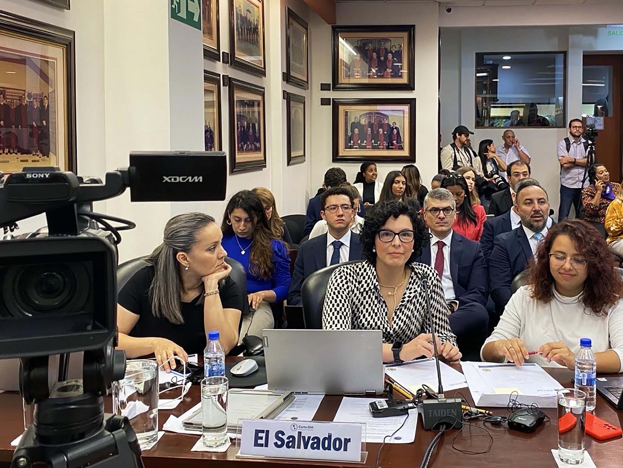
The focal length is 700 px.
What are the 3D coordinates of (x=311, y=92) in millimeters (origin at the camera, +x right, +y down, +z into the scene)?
(-6, -1696, 8383)

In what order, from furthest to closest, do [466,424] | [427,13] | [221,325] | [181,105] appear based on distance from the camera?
[427,13] > [181,105] > [221,325] > [466,424]

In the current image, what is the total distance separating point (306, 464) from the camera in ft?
5.42

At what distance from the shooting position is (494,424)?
1848mm

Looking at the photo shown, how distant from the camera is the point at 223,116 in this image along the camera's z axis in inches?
202

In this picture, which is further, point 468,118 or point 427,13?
point 468,118

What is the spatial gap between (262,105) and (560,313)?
398cm

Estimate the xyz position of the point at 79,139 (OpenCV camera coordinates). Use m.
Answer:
(-1.11, -0.45, 3.36)

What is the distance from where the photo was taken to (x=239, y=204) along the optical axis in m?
4.24

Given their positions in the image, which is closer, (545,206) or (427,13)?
(545,206)

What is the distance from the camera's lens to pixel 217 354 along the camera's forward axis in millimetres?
2105

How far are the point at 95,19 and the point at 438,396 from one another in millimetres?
2557

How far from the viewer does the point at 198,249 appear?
9.03 feet

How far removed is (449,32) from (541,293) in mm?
9418

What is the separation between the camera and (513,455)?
1.65 meters

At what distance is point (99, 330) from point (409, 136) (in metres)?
7.63

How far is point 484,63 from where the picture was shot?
11558mm

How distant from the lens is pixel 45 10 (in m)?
3.04

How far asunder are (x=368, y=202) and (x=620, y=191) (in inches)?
103

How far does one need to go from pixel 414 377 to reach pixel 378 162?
6497 millimetres

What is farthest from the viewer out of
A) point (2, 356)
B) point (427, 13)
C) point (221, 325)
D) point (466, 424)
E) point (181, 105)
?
point (427, 13)

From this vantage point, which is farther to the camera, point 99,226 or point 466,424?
point 466,424

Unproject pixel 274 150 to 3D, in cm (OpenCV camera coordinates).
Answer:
(-34, -77, 652)
